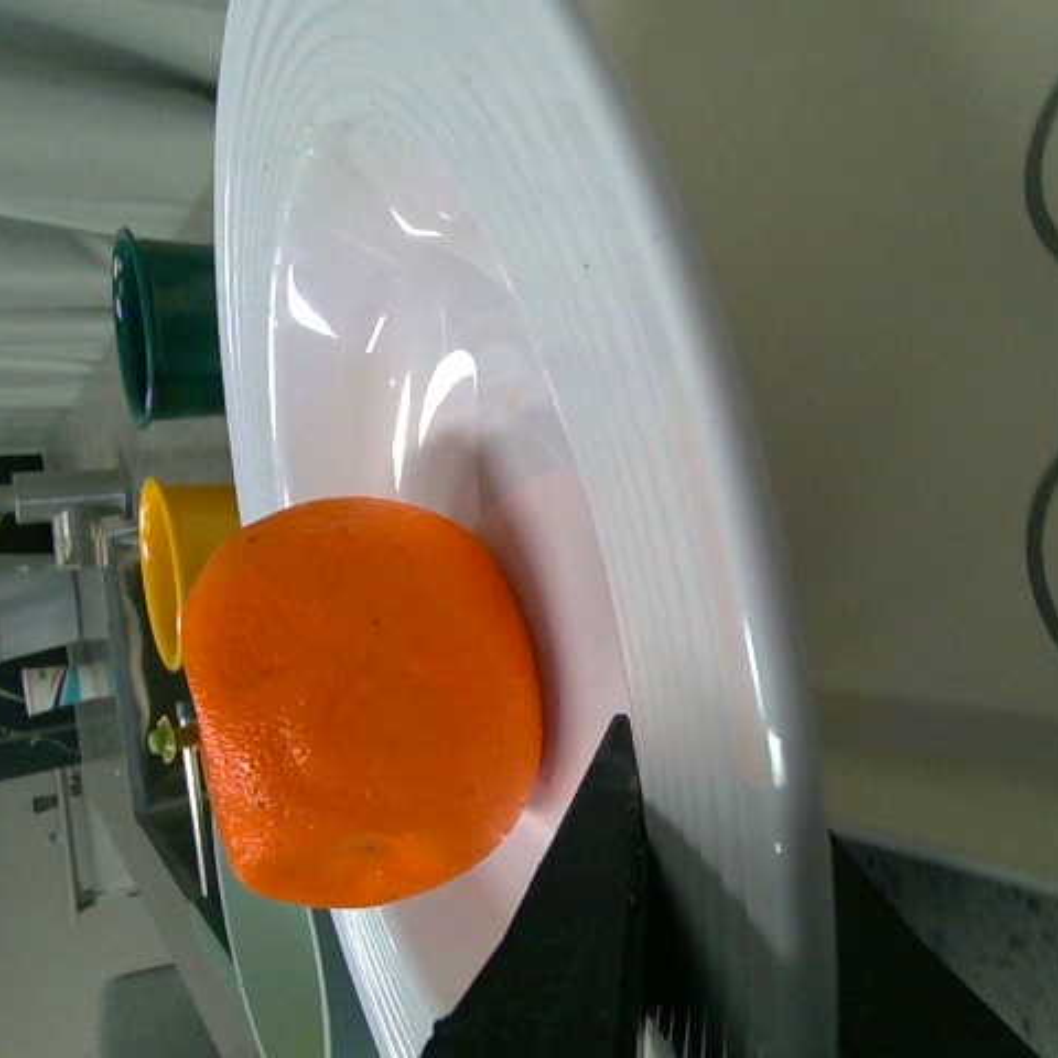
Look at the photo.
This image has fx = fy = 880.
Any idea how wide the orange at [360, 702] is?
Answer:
About 0.054 m
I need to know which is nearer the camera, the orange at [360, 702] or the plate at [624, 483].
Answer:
The plate
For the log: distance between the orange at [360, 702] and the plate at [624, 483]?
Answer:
About 0.079 m
